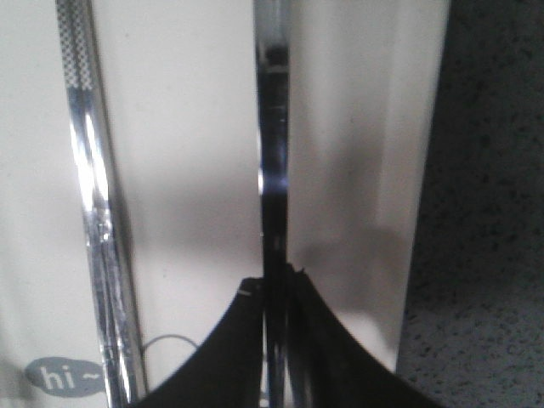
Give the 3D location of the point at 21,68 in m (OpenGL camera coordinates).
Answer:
(-0.070, 0.036, -0.120)

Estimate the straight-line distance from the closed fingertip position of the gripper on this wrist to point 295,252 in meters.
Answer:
0.022

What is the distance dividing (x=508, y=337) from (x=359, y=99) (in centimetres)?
9.5

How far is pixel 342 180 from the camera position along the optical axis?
12.5 cm

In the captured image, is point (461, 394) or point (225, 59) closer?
point (225, 59)

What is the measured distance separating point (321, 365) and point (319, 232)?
61 millimetres

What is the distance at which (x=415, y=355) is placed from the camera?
0.144m

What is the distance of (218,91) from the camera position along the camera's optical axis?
0.119 metres

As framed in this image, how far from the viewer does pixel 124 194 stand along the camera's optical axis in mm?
131

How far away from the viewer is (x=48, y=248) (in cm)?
13.8

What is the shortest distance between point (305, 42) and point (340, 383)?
0.085 m

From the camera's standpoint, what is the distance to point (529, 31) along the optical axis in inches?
4.38

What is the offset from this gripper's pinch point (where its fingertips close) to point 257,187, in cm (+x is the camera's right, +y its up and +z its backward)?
(-0.7, 3.4, -1.1)

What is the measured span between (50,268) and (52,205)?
2.3 centimetres

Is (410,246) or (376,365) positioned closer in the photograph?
(376,365)

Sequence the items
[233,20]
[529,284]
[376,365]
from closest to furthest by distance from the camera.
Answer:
[376,365] < [233,20] < [529,284]

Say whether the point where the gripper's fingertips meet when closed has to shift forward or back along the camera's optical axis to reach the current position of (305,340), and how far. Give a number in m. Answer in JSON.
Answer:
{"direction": "back", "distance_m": 0.032}

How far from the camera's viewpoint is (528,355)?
0.464 feet

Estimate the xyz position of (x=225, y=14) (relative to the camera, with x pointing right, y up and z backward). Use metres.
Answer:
(-0.012, 0.048, -0.113)

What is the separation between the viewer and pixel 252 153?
0.408 feet

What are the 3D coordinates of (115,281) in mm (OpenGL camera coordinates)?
(-51, -29, -139)

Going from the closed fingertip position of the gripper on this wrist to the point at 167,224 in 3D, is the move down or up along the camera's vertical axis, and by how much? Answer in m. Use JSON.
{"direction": "up", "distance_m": 0.022}

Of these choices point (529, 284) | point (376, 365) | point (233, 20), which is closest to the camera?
point (376, 365)

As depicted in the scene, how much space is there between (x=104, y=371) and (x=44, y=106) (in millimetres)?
94

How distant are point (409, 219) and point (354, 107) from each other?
0.128 ft

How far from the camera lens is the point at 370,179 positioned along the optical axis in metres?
0.124
